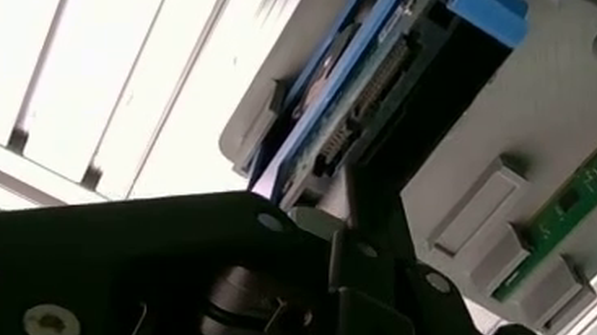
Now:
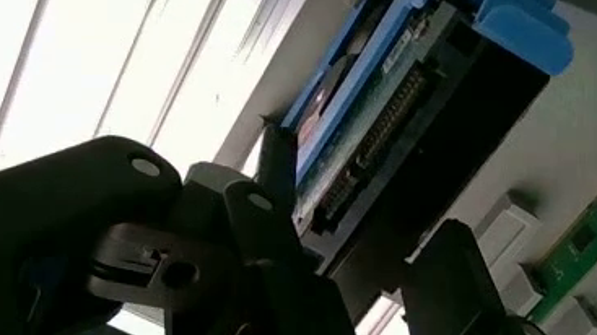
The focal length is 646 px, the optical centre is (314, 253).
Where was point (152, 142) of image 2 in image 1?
[173, 101]
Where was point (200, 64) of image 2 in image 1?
[219, 29]
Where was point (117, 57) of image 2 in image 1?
[143, 22]
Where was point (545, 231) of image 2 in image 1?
[535, 193]
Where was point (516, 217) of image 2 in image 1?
[507, 178]
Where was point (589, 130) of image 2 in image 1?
[578, 99]
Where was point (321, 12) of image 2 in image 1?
out of view
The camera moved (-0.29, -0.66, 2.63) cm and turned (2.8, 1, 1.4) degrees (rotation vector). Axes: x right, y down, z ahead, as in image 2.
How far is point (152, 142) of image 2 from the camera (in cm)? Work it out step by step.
In image 1: (173, 101)
Lens distortion: small
With the camera's turn undone = (173, 101) rotated by (-2.8, -1, -1.4) degrees = (159, 137)
Shift in x = 159 - 152 = 7 px, too small to triangulate
Depth by eye ≈ 28.5 cm
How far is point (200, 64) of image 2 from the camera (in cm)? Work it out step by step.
In image 1: (219, 29)
Lens distortion: small
With the camera's turn undone = (219, 29) rotated by (-2.8, -1, -1.4) degrees = (204, 66)
Shift in x = 204 - 200 = 4 px, too small to triangulate
Depth by eye ≈ 26.8 cm
